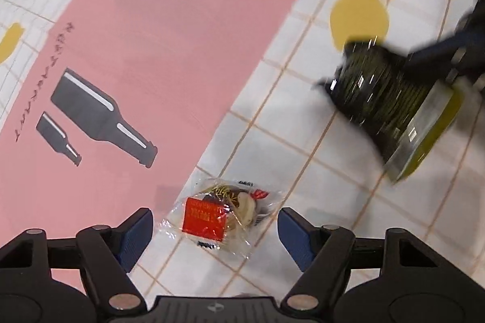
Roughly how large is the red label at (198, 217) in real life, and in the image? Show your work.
Actual size ~ 2.5 cm
Opposite edges: (184, 214), (225, 224)
Size in the image = sqrt((225 - 184)**2 + (224 - 214)**2) = 42 px
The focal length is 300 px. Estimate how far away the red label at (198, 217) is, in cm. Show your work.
Depth = focal length * actual size / size in the image = 300 * 2.5 / 42 = 17.9 cm
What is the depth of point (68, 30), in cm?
32.8
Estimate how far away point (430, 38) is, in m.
0.17
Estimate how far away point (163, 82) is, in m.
0.25
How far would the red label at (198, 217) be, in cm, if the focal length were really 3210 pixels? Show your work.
Depth = focal length * actual size / size in the image = 3210 * 2.5 / 42 = 191.1 cm
